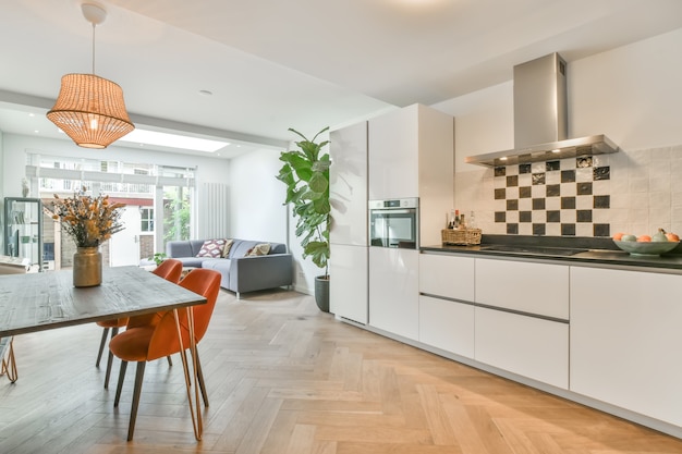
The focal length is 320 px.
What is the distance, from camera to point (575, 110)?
97.9 inches

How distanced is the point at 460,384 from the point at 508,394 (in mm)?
304

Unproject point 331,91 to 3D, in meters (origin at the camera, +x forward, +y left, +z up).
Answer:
(3.54, 0.10, 1.50)

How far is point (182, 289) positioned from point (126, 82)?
8.93 ft

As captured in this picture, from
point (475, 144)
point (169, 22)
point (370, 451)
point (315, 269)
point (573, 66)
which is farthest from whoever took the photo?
point (315, 269)

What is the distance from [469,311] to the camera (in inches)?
98.2

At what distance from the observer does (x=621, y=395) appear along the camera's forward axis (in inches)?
70.7

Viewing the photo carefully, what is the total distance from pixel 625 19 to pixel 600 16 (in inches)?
7.1

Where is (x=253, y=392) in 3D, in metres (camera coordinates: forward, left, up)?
(2.16, 0.59, -1.12)

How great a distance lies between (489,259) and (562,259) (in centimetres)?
47

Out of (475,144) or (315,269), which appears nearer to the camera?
(475,144)

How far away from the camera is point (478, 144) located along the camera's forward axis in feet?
10.1

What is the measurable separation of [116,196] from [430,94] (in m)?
6.35

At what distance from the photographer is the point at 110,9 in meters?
2.16

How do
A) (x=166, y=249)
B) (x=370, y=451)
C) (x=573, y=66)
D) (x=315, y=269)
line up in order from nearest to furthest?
1. (x=370, y=451)
2. (x=573, y=66)
3. (x=315, y=269)
4. (x=166, y=249)

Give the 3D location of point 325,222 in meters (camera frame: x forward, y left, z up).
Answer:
(4.39, 0.22, 0.06)

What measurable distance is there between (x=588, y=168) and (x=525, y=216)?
570 millimetres

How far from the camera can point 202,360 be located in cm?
264

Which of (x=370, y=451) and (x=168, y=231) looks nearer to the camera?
(x=370, y=451)

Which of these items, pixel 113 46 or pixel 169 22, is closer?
pixel 169 22

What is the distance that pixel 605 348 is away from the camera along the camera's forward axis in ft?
6.06

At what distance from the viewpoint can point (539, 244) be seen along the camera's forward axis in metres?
2.69

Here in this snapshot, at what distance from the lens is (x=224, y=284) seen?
526 cm
